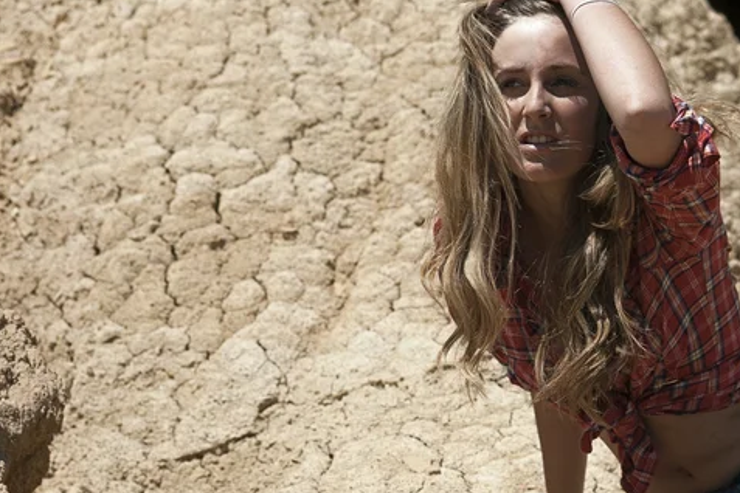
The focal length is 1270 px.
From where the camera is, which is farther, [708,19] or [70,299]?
[708,19]

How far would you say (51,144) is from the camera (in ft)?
11.0

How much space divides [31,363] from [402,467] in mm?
773

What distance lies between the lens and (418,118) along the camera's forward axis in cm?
329

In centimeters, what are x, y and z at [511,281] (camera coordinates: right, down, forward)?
(22, 6, 201)

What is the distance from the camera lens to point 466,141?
2.01 metres

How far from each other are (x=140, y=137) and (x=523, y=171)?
159cm

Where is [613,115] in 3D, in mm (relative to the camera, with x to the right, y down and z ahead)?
(336, -181, 1749)

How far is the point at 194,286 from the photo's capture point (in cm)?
305

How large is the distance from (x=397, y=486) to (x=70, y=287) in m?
1.00

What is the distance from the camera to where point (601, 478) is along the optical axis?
258cm

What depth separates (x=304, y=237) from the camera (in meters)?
3.10

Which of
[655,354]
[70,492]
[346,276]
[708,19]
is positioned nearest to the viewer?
[655,354]

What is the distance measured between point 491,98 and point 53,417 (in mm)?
981

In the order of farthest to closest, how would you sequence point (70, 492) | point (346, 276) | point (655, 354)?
point (346, 276), point (70, 492), point (655, 354)

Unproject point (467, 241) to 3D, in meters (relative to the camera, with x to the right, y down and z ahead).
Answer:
(0.16, -0.01, 2.04)

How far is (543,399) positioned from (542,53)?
1.82 feet

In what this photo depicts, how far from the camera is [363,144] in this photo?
3.27 m

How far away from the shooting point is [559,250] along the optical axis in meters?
2.01

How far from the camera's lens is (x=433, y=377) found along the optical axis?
2.81m

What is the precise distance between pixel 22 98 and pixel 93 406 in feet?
3.42

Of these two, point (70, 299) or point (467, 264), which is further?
point (70, 299)

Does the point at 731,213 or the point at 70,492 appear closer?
the point at 70,492
